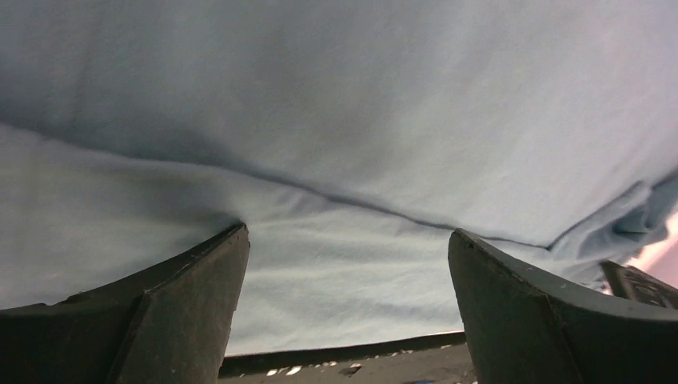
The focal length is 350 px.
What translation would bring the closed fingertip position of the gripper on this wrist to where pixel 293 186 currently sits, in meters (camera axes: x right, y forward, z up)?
(-0.022, -0.001, 0.022)

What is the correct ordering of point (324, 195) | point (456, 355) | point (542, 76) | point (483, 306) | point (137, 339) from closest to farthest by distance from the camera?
point (137, 339) < point (483, 306) < point (324, 195) < point (542, 76) < point (456, 355)

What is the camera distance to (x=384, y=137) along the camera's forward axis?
6.10 inches

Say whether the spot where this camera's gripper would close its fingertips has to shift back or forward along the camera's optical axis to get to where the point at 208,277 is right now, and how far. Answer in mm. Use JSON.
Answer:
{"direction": "back", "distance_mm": 40}

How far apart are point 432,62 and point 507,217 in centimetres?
15.6

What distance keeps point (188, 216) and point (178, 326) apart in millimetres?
52

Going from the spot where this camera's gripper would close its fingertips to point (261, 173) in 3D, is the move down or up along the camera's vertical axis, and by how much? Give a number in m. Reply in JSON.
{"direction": "up", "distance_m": 0.027}

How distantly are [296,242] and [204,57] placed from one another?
9.2cm

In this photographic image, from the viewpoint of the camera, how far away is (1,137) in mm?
91

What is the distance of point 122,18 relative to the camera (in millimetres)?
90

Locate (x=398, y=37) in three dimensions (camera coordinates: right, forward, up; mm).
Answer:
(20, 130, 59)

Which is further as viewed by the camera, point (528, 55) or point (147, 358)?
point (528, 55)

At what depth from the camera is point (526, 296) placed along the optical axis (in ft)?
0.271

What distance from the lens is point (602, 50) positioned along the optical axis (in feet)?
0.628

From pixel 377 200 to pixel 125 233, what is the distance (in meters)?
0.110

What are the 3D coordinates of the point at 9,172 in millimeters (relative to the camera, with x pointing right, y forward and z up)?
(-95, 96, 6)

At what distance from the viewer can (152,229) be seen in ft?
0.420

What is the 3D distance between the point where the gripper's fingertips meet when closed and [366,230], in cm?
3.7

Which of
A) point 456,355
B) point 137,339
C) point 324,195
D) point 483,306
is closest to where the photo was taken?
point 137,339

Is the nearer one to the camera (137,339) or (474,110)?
(137,339)

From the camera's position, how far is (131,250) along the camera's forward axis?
0.128m

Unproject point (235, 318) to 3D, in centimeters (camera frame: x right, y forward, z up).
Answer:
(-5.7, 18.0, -6.6)

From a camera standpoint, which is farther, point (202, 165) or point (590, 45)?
point (590, 45)

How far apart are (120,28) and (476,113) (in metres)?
0.150

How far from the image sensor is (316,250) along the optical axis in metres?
0.177

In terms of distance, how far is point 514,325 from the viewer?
0.089m

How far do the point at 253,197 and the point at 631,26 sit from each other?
0.226 meters
